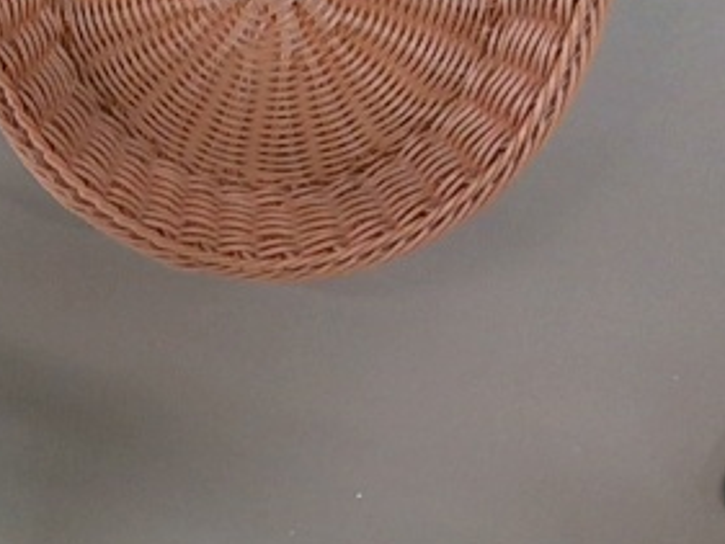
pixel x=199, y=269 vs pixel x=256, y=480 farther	pixel x=256, y=480
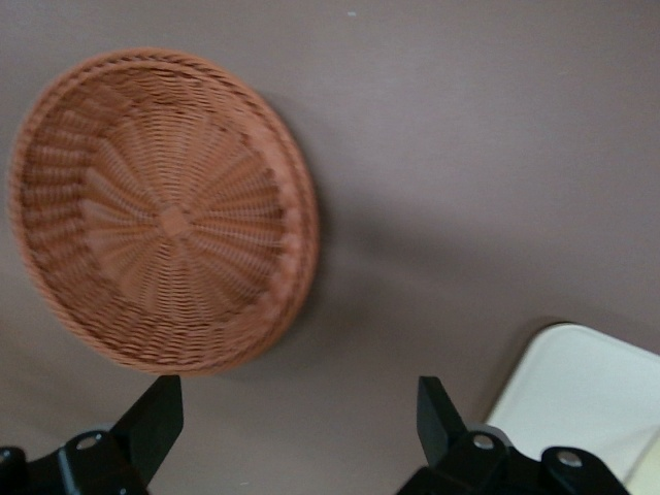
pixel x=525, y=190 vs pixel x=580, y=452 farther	pixel x=525, y=190
